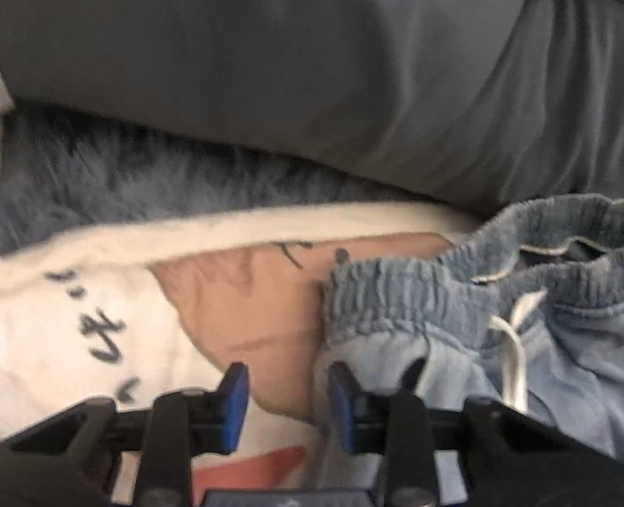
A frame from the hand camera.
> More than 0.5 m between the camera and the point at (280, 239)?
No
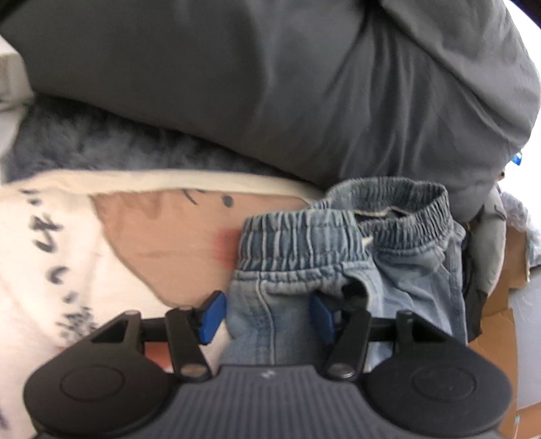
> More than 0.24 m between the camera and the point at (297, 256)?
No
